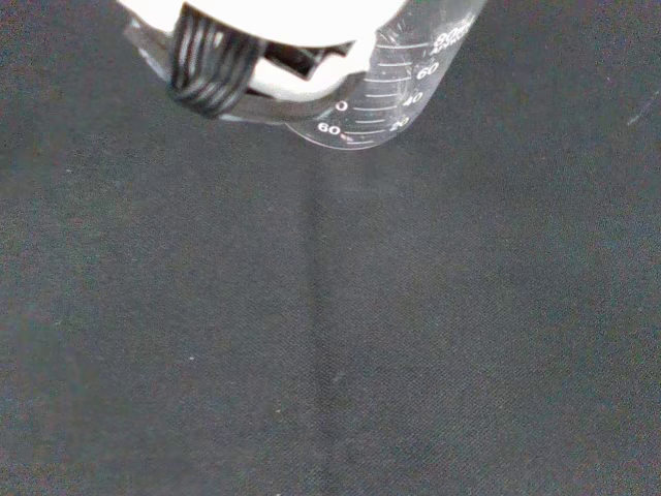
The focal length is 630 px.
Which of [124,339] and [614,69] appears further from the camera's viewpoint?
[614,69]

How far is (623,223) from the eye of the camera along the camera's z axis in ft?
0.712

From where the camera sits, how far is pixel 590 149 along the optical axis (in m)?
0.226

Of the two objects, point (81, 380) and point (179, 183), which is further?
point (179, 183)

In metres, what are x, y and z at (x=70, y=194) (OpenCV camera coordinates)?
(-0.073, -0.015, 0.176)

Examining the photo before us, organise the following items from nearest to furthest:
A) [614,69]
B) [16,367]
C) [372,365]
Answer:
[16,367], [372,365], [614,69]

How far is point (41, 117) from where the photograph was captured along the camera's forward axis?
18.2 centimetres

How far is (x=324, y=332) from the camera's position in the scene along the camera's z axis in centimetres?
17.8

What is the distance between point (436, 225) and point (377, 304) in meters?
0.034

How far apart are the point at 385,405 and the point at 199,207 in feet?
0.253

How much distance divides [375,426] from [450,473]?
0.079 ft

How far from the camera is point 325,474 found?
0.164 meters

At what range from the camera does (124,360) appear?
0.163 m

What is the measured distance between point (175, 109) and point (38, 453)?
103 millimetres

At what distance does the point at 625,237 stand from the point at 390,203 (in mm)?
83

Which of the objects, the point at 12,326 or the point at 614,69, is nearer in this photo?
the point at 12,326

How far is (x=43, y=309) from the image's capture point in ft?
0.535

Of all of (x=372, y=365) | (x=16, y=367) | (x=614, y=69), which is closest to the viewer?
(x=16, y=367)

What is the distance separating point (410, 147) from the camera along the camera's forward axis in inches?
8.19

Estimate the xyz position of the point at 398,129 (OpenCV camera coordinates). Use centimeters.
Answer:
(2.1, -3.8, 20.0)

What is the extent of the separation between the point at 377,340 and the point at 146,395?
64 millimetres

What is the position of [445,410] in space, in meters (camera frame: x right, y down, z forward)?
(0.031, 0.045, 0.177)

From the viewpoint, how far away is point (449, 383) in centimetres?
18.1
